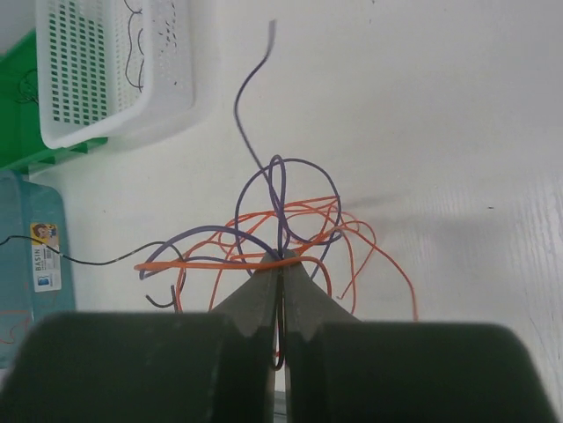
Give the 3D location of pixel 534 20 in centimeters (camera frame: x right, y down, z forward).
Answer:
(22.1, -16.9, 30.7)

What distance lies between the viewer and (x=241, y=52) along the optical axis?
0.471 metres

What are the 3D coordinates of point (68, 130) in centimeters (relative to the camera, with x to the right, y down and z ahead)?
(-34.8, -12.7, 54.0)

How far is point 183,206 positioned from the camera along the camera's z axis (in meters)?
0.511

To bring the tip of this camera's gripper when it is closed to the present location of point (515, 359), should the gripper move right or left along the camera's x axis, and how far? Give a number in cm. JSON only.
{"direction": "right", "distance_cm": 2.2}

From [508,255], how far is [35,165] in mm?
803

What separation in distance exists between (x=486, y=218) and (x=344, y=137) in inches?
6.54

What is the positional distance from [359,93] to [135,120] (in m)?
0.288

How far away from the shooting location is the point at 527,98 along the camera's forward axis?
0.305 metres

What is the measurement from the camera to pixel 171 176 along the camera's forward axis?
1.732 ft

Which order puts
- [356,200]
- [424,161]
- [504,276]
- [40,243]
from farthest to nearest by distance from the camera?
1. [40,243]
2. [356,200]
3. [424,161]
4. [504,276]

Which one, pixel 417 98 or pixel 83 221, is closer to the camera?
pixel 417 98

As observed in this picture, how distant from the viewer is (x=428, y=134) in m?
0.344

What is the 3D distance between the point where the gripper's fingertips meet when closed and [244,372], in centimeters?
10.4

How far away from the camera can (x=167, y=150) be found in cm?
53.5

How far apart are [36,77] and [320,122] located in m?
0.717

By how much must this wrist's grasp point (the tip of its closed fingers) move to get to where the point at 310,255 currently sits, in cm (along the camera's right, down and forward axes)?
(3.1, 3.3, 25.0)

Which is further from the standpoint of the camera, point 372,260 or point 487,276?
point 372,260

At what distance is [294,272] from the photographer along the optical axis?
0.353 ft

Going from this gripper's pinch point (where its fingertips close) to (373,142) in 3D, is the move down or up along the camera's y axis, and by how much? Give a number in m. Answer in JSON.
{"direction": "up", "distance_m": 0.092}

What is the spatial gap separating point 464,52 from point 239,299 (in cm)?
35.5

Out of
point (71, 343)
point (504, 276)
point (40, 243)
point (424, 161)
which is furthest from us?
point (40, 243)

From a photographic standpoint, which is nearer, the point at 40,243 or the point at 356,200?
the point at 356,200

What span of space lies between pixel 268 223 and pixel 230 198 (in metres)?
0.072

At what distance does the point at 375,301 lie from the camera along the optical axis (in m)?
0.359

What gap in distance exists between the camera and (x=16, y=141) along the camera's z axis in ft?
2.572

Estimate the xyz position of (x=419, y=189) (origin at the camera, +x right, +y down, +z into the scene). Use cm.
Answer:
(13.4, -2.1, 34.5)
